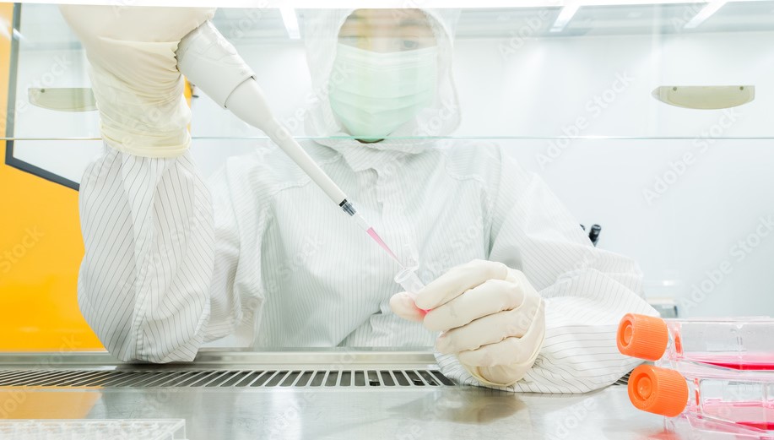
(1) In this picture, how far from the camera is the micropipette? Reply in plain English.
Solution: The depth is 55.6 cm.
(2) Find the depth of the white latex glove at 138,73. Reply in plain English.
Solution: It's about 60.9 cm away.
(3) I'm wondering how far the white latex glove at 138,73 is from the micropipette at 251,104. Reply in plain English.
Solution: Looks like 13.9 cm.
